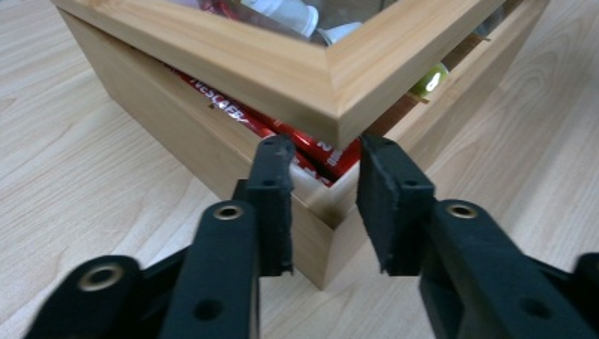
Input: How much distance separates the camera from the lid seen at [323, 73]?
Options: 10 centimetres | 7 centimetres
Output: 10 centimetres
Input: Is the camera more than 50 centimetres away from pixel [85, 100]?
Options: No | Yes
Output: No
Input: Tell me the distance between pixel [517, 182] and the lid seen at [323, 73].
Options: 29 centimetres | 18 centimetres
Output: 18 centimetres
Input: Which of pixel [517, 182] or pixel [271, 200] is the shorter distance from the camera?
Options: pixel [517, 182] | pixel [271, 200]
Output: pixel [271, 200]
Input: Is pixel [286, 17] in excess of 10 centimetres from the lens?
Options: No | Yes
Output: Yes
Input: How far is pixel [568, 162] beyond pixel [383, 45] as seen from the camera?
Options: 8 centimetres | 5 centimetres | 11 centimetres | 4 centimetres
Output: 11 centimetres
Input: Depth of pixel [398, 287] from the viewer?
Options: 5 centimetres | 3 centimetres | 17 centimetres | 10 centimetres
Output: 17 centimetres
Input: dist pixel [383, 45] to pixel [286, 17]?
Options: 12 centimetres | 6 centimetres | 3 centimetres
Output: 12 centimetres
